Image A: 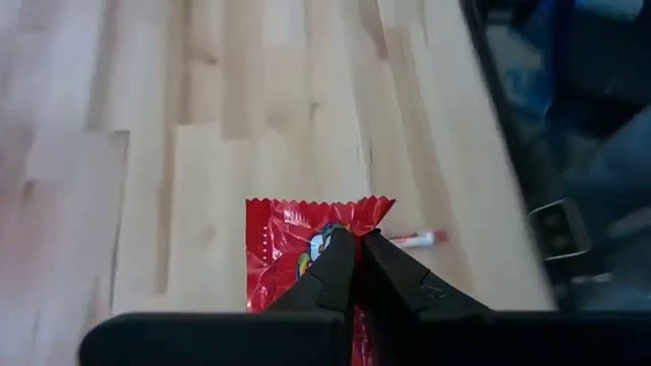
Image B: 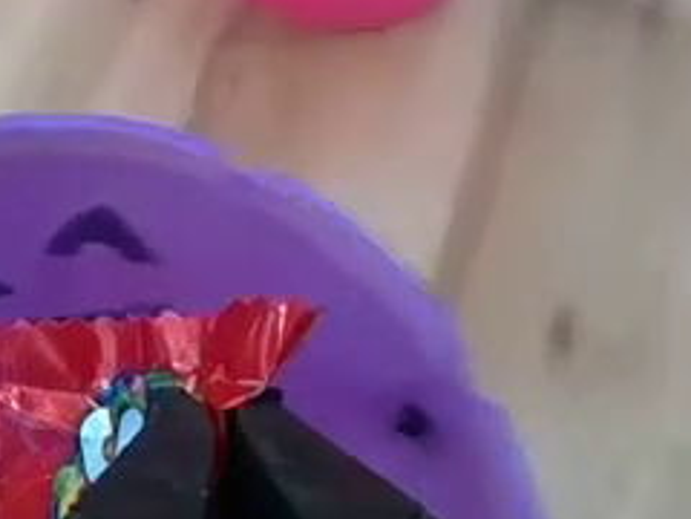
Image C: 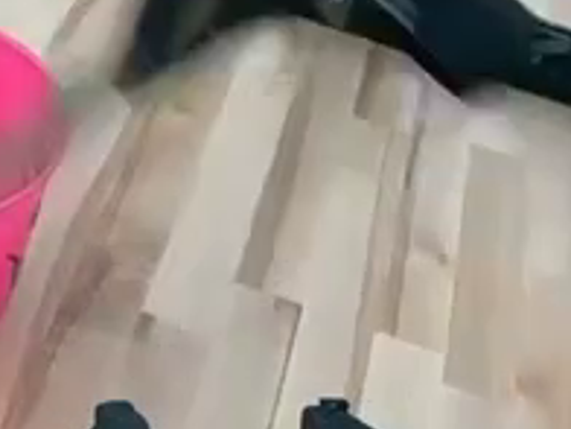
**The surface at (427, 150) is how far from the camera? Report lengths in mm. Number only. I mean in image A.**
317

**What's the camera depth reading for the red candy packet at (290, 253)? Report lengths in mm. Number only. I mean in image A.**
114

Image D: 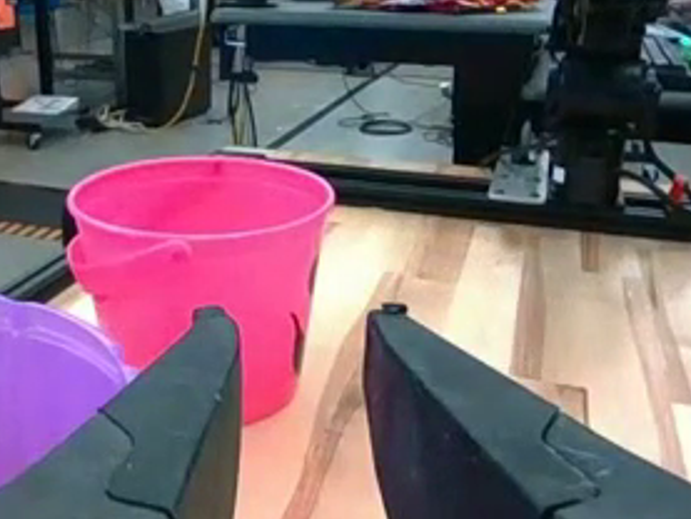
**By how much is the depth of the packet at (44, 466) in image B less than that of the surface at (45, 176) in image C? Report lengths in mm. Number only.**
313

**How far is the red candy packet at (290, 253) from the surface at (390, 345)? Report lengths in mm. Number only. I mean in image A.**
51

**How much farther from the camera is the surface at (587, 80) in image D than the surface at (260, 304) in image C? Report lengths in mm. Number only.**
138

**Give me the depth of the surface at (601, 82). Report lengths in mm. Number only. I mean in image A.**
651

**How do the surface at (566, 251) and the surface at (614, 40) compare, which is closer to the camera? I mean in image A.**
surface at (566, 251)

